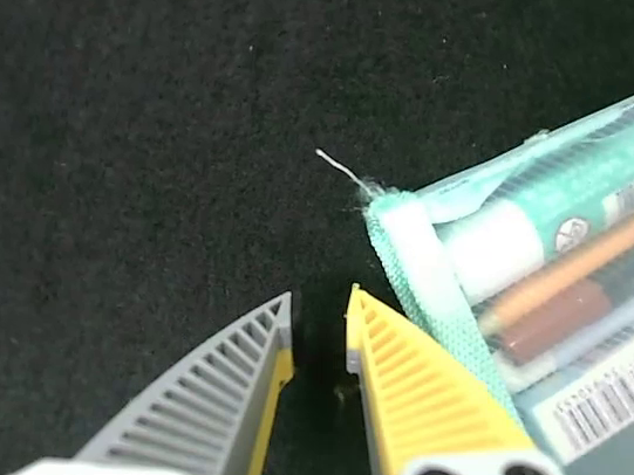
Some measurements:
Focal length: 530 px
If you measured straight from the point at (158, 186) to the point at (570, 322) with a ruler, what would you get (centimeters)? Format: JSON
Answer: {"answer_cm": 10.9}
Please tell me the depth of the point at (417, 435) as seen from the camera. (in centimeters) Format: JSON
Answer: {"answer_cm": 8.8}
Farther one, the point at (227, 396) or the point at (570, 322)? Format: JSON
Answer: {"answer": "point at (570, 322)"}
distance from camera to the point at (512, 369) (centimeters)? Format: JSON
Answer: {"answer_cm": 13.0}
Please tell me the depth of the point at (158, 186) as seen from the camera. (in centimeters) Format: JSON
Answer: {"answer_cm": 13.9}
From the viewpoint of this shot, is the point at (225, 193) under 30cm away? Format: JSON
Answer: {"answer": true}
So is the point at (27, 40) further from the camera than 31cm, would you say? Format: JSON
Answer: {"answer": false}
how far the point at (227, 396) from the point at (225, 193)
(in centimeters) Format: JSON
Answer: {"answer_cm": 6.0}
